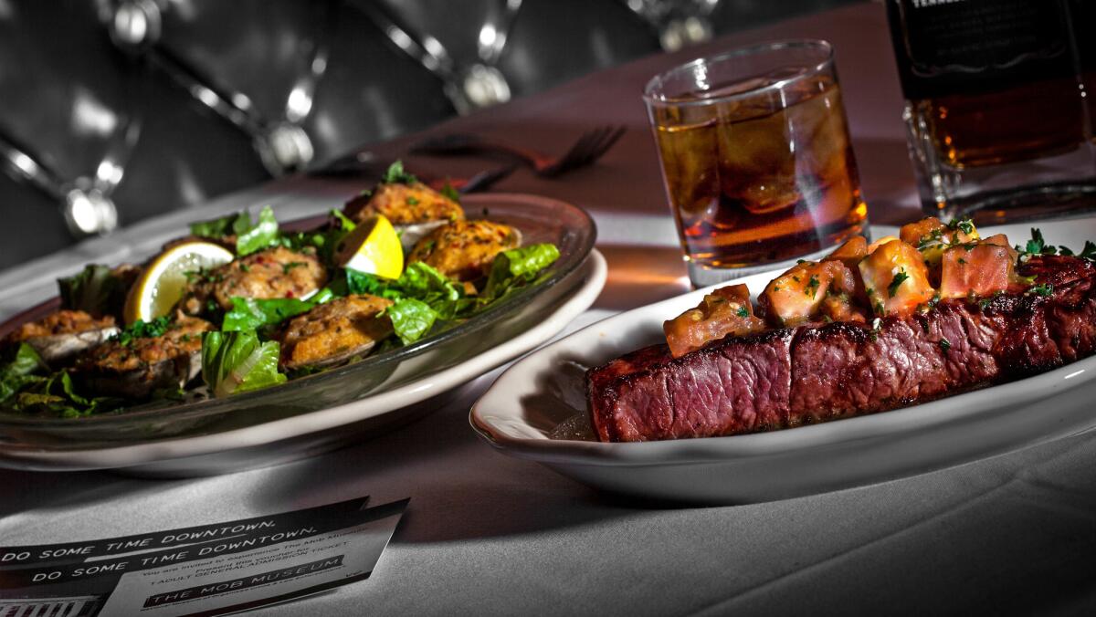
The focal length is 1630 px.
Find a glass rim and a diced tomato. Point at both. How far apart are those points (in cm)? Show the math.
Glass rim: at (739, 54), depth ≈ 73.6 cm
Diced tomato: at (712, 320), depth ≈ 58.1 cm
Difference in the image plane ≈ 12.2 cm
Depth difference = 73.6 - 58.1 = 15.5 cm
Total distance = √(difference in the image plane² + depth difference²) = √(12.2² + 15.5²) = 19.7 cm
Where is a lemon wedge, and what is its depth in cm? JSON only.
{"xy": [170, 278], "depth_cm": 79.3}
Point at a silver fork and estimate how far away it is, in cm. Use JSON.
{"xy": [530, 158], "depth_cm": 99.3}
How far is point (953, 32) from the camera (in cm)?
70.0
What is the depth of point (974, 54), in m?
0.699
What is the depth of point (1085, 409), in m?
0.526
